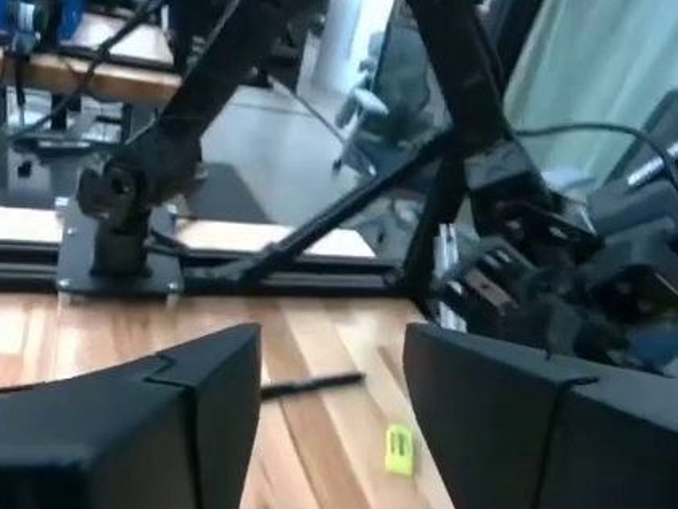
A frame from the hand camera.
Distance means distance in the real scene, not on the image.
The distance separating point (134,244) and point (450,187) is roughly 36.3 cm.
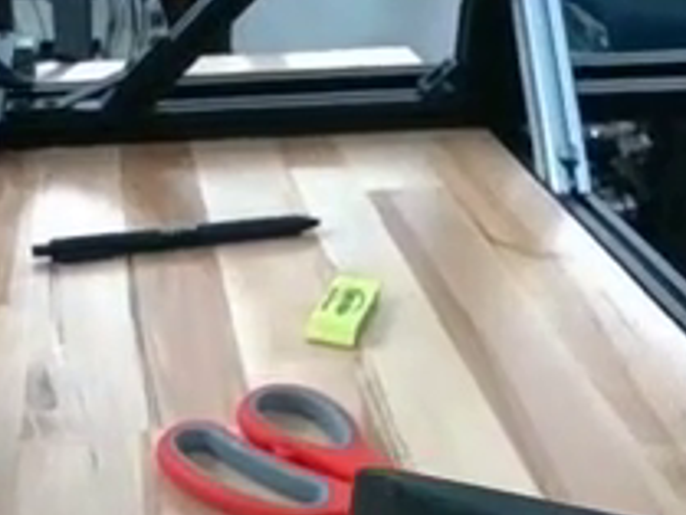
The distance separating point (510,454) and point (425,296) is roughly 11.7 cm.
